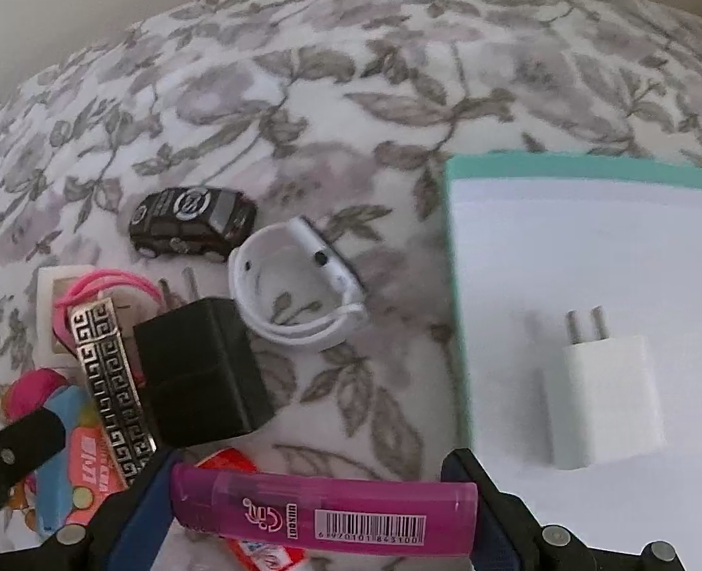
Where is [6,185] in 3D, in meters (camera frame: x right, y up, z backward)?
(-0.314, 0.109, -0.274)

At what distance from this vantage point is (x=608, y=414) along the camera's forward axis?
113mm

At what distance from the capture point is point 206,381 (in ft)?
0.437

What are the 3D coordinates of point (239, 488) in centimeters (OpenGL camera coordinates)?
(-2.6, -4.8, -8.6)

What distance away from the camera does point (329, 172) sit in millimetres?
204

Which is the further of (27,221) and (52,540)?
(27,221)

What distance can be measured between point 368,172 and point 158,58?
0.814ft

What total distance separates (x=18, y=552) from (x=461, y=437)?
148 millimetres

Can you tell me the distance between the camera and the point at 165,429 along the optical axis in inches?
5.23

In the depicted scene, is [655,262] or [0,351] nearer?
[655,262]

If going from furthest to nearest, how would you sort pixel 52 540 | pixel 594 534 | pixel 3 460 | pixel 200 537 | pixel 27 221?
pixel 27 221 > pixel 200 537 > pixel 594 534 > pixel 3 460 > pixel 52 540

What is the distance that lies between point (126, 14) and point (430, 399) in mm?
512

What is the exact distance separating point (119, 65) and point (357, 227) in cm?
31.7

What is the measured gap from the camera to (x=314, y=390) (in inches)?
6.33

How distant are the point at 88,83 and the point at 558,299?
429 mm

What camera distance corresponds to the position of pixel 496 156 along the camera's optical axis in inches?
6.19

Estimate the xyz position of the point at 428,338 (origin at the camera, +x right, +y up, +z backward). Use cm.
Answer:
(3.1, -2.1, -16.4)

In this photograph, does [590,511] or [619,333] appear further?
[619,333]

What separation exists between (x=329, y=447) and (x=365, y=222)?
3.99 inches

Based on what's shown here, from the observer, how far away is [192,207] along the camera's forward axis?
0.175 metres

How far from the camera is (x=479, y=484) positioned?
0.288 feet

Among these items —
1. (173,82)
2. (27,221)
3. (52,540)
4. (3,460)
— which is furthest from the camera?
(173,82)

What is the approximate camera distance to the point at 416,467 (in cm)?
14.3
